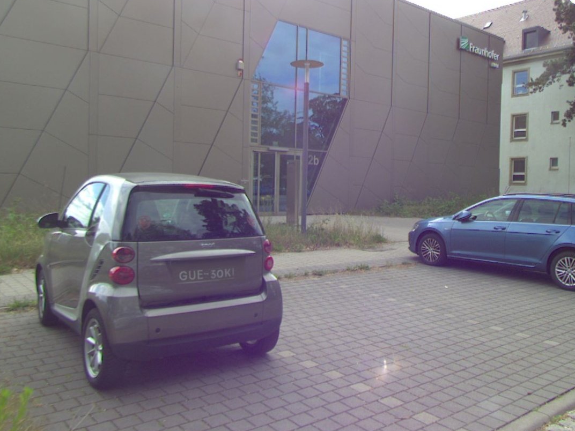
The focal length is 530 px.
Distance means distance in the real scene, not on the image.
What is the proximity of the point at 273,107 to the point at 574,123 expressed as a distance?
2543 centimetres

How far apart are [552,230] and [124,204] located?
23.4 feet

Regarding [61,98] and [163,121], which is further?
[163,121]

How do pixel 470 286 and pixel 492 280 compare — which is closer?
pixel 470 286

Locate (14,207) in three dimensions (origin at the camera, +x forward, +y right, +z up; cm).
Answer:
(1023, -509, 15)

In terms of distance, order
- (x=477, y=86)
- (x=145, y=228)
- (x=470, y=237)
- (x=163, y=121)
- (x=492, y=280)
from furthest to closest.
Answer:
(x=477, y=86) → (x=163, y=121) → (x=470, y=237) → (x=492, y=280) → (x=145, y=228)

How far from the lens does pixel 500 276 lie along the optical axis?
9235 mm

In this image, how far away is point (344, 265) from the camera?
9691 mm

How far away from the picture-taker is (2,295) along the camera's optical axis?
6.62 m

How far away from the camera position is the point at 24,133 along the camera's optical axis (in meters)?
15.3

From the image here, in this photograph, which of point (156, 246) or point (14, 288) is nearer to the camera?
point (156, 246)

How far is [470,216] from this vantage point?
9.74m

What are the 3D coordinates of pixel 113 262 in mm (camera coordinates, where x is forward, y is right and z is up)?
(3937, -1251, -326)

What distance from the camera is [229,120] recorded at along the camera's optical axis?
19198 millimetres

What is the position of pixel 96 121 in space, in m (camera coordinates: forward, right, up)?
(16.43, -5.78, 2.76)

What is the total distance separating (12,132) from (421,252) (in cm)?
1164

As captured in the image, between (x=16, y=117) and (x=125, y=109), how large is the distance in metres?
3.10

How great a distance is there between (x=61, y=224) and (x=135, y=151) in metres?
12.4

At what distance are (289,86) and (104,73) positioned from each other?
23.6ft

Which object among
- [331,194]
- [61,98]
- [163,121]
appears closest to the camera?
[61,98]

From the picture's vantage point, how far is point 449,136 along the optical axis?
1078 inches

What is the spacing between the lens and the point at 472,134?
93.9 feet

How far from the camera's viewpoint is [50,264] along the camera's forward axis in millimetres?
5307
